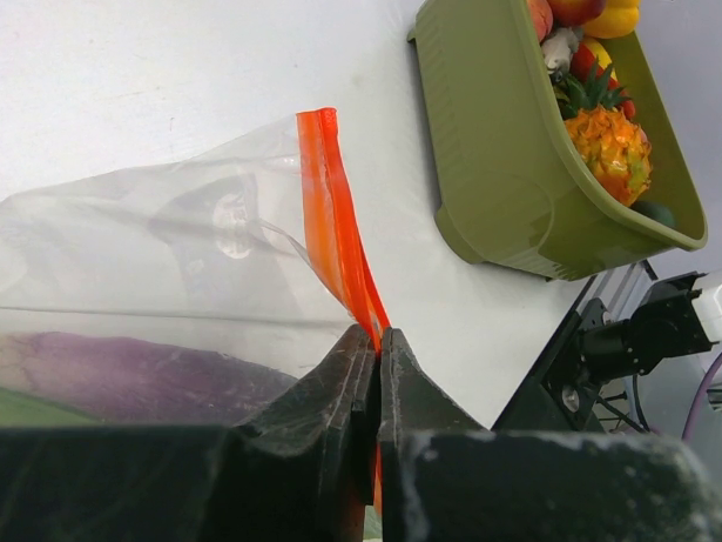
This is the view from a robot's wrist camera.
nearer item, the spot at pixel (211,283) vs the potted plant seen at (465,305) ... No potted plant in view
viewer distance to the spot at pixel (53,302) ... 29.3 centimetres
